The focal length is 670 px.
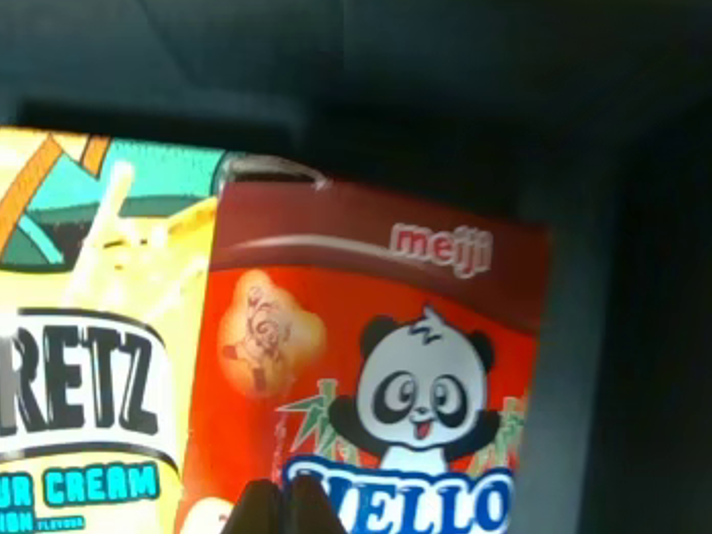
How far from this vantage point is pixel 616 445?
166mm

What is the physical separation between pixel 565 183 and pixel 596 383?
53 millimetres

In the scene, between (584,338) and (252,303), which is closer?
(252,303)

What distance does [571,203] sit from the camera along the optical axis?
7.24 inches

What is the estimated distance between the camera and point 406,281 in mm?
137

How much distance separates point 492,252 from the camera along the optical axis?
0.14 m

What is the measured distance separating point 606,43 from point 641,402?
79 mm

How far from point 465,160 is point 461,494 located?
0.09m

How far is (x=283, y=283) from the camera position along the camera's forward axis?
0.14 m

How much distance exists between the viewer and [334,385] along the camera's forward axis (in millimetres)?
134

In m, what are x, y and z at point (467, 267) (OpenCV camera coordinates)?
(0.022, 0.000, 0.140)

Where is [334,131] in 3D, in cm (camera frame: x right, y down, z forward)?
(-0.6, -3.7, 18.3)

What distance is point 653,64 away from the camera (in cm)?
13.5

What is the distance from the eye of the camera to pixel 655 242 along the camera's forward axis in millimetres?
163

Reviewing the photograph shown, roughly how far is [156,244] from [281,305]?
3.8cm

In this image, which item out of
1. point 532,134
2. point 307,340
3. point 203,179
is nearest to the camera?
point 307,340

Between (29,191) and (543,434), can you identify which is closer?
(29,191)

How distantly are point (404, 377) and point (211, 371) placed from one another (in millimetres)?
40

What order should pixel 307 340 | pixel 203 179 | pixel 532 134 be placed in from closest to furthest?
pixel 307 340 → pixel 203 179 → pixel 532 134

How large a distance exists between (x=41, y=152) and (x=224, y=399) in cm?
7.7

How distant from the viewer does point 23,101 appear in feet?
0.59

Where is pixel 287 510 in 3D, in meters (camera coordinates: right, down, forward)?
(-0.009, 0.030, 0.082)

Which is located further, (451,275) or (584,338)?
(584,338)
